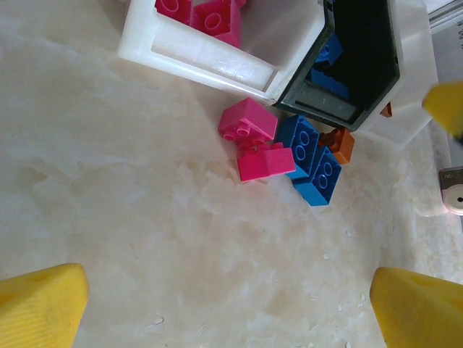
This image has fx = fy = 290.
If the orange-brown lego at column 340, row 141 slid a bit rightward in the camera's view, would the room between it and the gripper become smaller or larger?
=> larger
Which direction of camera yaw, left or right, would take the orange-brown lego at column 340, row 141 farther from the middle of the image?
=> left
